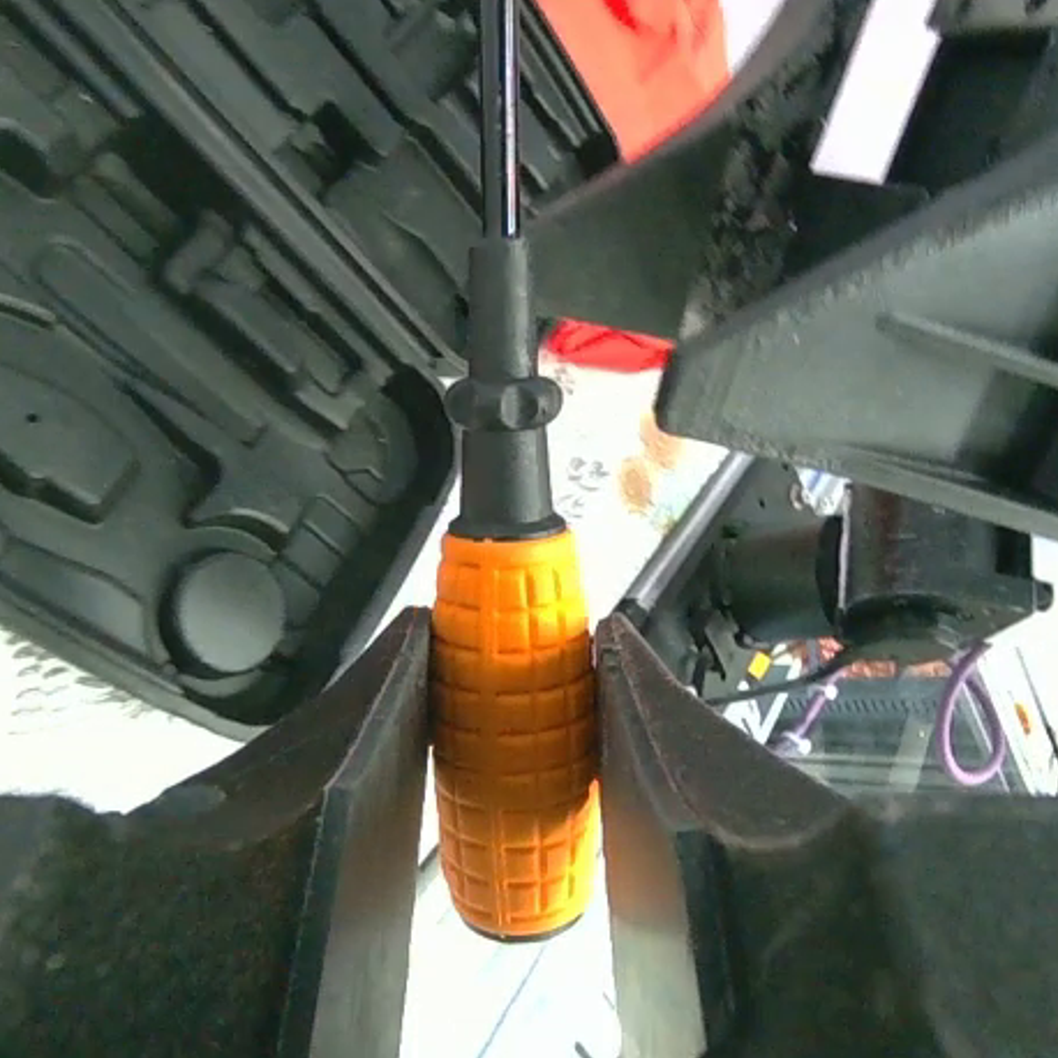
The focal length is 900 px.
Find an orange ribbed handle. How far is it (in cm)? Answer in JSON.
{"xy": [511, 631], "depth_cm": 12.5}
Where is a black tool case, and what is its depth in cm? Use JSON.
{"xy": [137, 206], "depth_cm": 27.5}
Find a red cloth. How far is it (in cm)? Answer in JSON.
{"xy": [634, 19], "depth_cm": 45.4}
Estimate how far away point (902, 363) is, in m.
0.14
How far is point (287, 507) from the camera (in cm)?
28.3
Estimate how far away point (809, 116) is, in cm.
21.1
